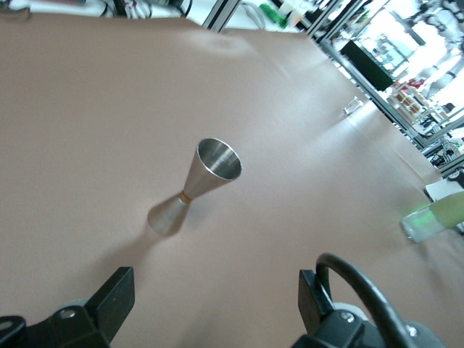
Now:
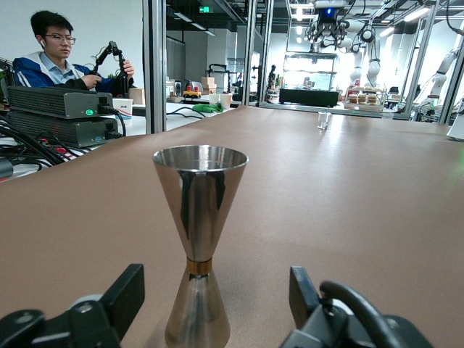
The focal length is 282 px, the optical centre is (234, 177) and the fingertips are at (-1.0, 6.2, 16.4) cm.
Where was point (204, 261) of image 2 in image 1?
[189, 199]
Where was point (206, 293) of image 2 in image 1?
[180, 211]
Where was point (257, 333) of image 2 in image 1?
[192, 240]
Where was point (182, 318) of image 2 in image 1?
[161, 213]
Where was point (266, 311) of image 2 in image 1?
[203, 231]
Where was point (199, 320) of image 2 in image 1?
[169, 219]
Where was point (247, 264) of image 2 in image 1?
[210, 199]
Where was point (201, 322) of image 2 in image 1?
[170, 219]
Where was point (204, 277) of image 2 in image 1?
[185, 203]
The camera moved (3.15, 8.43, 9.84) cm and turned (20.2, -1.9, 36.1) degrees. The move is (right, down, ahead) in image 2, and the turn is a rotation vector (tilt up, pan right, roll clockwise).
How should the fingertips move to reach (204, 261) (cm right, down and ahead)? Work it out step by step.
In image 1: (189, 199)
Lens distortion: small
Corrected for the turn = (189, 199) rotated by (-20.2, 1.9, -36.1) degrees = (250, 322)
Disparity in y = 322 - 261 = 61 px
Pixels from centre = 322 - 177 = 145 px
Depth = (focal length * move down - pixels from centre * move ahead) / disparity = (282 * 8.43 - 145 * 9.84) / 61 = (2377.26 - 1426.8) / 61 = 950.46 / 61 = 15.6 cm
Right of the camera = (x - centre x) * depth / focal length = (204 - 234) * 15.6 / 282 = -1.7 cm
Down from the camera = (y - centre y) * depth / focal length = (261 - 177) * 15.6 / 282 = 4.6 cm
From the fingertips = (right, down, depth) - fingertips = (-1.7, 4.6, 15.6) - (-1.0, 6.2, 16.4) = (-0.7, -1.6, -0.8) cm
Between the fingers? maybe
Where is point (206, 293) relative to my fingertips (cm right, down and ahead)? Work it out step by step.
In image 1: (180, 211)
Lens distortion: small
Corrected for the turn = (180, 211) rotated by (-20.2, 1.9, -36.1) degrees = (250, 341)
Disparity in y = 341 - 293 = 48 px
Pixels from centre = 341 - 177 = 164 px
Depth = (focal length * move down - pixels from centre * move ahead) / disparity = (282 * 8.43 - 164 * 9.84) / 48 = (2377.26 - 1613.76) / 48 = 763.5 / 48 = 15.9 cm
Right of the camera = (x - centre x) * depth / focal length = (206 - 234) * 15.9 / 282 = -1.6 cm
Down from the camera = (y - centre y) * depth / focal length = (293 - 177) * 15.9 / 282 = 6.5 cm
From the fingertips = (right, down, depth) - fingertips = (-1.6, 6.5, 15.9) - (-1.0, 6.2, 16.4) = (-0.6, 0.3, -0.5) cm
Between the fingers? yes
